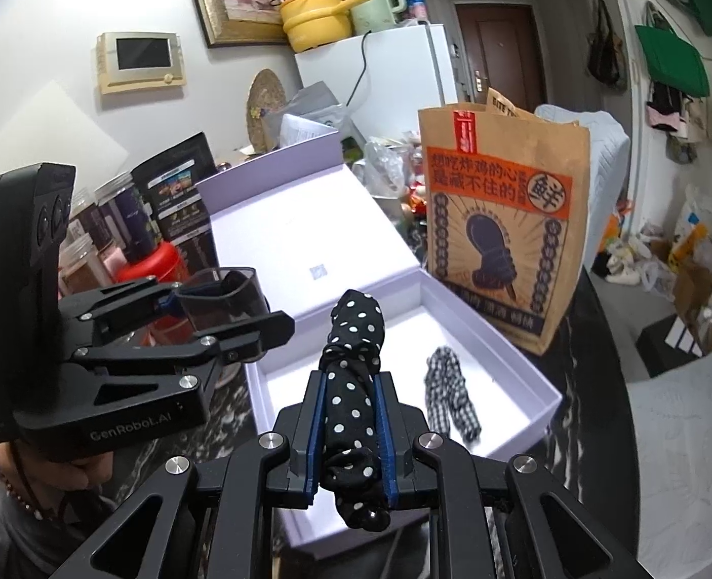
**Question:** How far is the spot at pixel (414, 363) from me, looking through this camera? Use centimeters. Round it. Tell me briefly.
**Answer:** Roughly 32 cm from the viewpoint.

**Question:** Which is nearer to us in this shot, the spot at pixel (571, 106) or the spot at pixel (370, 267)? Answer in a sentence.
**Answer:** The spot at pixel (370, 267) is closer.

**Question:** Okay, the spot at pixel (141, 156) versus the spot at pixel (166, 362): which one's closer to the camera? Tell me briefly.
**Answer:** Should be the spot at pixel (166, 362).

**Question:** depth from camera for the spot at pixel (112, 183)
Use centimeters. Round it. Tell me briefly.
**Answer:** Roughly 28 cm from the viewpoint.

